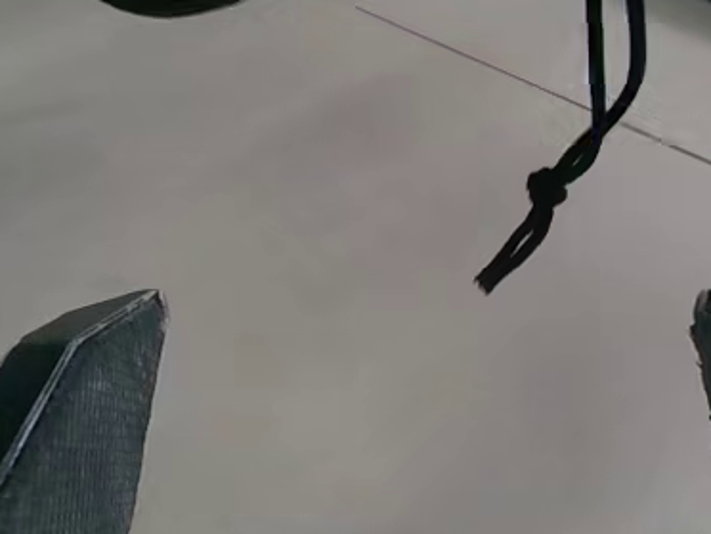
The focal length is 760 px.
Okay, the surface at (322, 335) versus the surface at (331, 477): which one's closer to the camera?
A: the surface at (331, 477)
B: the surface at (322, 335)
A: the surface at (331, 477)
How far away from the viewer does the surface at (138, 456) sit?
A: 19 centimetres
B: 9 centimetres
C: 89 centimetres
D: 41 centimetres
B: 9 centimetres
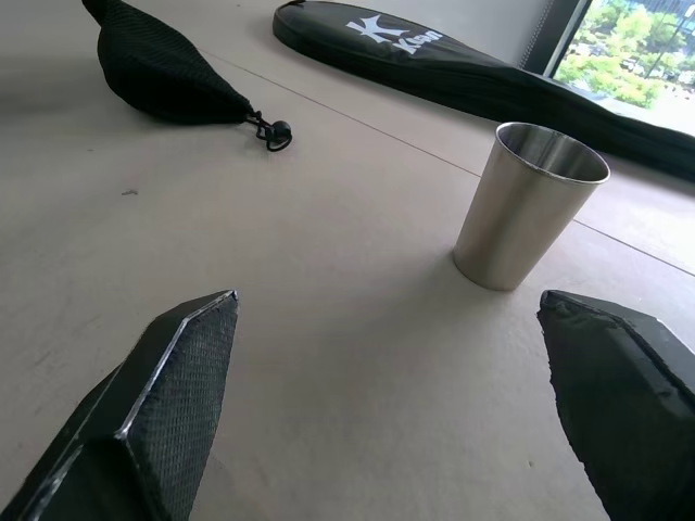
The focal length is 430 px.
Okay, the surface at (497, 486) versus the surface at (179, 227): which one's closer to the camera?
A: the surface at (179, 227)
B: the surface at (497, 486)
B: the surface at (497, 486)
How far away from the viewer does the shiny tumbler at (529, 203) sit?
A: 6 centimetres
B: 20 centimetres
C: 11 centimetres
B: 20 centimetres
